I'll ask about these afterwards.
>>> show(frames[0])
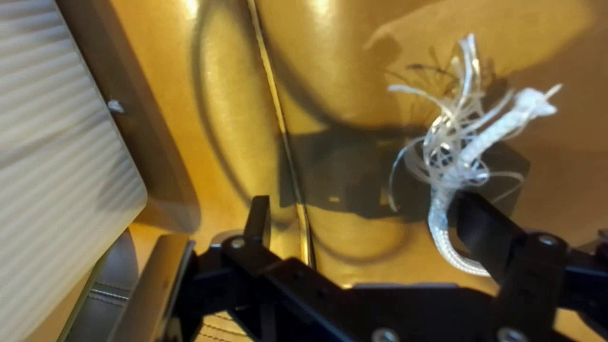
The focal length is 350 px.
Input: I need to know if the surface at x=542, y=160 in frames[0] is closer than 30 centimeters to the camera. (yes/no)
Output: yes
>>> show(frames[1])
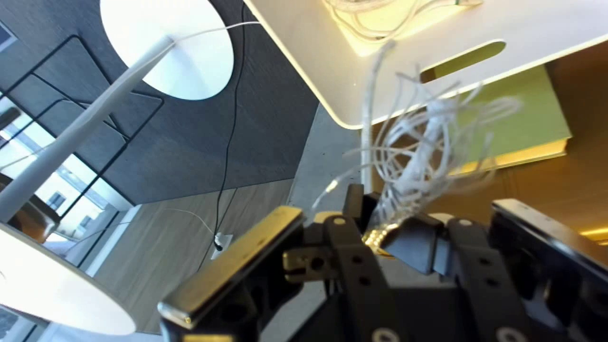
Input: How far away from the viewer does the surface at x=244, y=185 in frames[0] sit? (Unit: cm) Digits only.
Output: 19.0
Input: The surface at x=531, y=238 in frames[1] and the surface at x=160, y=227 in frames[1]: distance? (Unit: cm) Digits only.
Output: 230.7
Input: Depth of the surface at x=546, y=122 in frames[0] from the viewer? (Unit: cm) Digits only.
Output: 13.3
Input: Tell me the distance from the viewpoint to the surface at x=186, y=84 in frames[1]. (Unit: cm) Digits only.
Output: 160.0
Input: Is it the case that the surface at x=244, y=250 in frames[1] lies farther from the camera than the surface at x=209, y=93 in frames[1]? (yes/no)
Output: no
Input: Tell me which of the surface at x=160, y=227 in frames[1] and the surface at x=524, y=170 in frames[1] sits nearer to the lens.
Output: surface at x=524, y=170 in frames[1]
